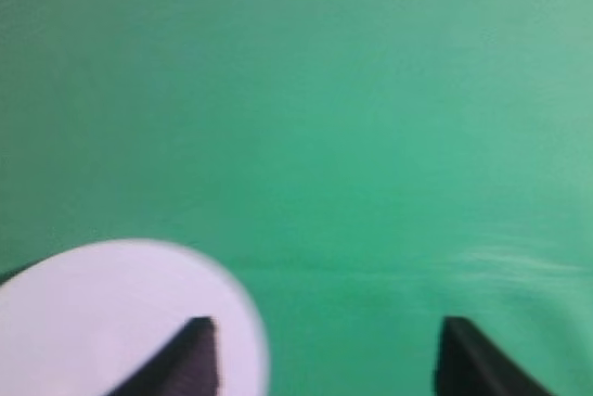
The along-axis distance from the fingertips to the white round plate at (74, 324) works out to 6.7cm.
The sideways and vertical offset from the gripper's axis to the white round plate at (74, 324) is 9.3cm to the left and 3.4cm down.
